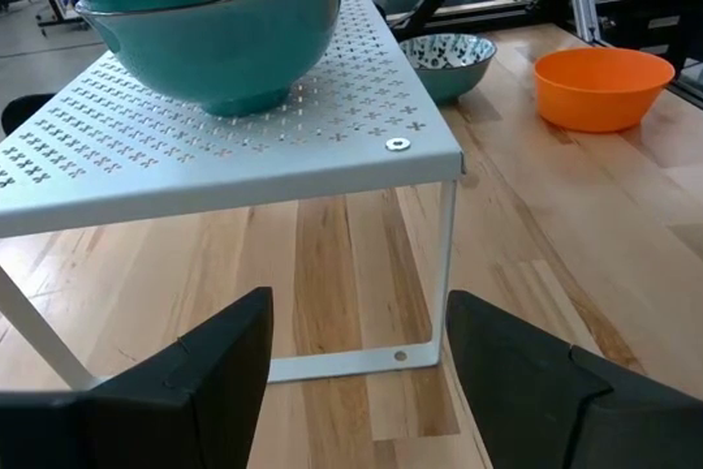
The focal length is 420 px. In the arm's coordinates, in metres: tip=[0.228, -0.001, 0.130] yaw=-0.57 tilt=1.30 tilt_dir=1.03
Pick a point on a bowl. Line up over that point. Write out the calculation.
Bowl: pixel (577, 106)
Where the gripper would land: below the image
Offset right in the image ≈ 0.213 m
Offset up in the image ≈ 0.311 m
Image right, in the arm's axes = (cos(yaw), sin(yaw)) = (cos(-0.57), sin(-0.57)) = (0.842, -0.540)
Image up, in the arm's axes = (-sin(yaw), cos(yaw)) = (0.540, 0.842)
Move = offset right × image right + offset up × image up = 0.213 × (0.842, -0.540) + 0.311 × (0.540, 0.842) = (0.347, 0.147) m
Target = tip + move = (0.228, -0.001) + (0.347, 0.147) = (0.575, 0.146) m
Length of the move = √(0.347² + 0.147²) = 0.377 m
Lined up before moving (within 0.02 m)? 0.377 ≥ 0.02, so no
